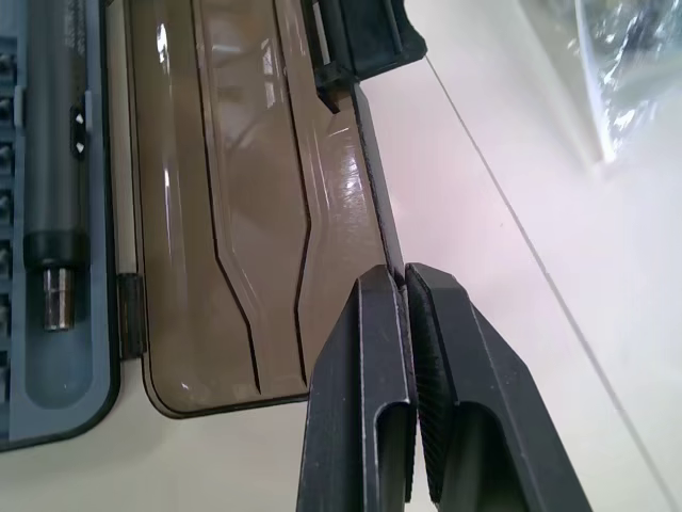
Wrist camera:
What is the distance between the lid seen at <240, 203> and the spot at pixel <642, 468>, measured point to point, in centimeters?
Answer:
24.6 cm
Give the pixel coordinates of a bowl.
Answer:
not visible
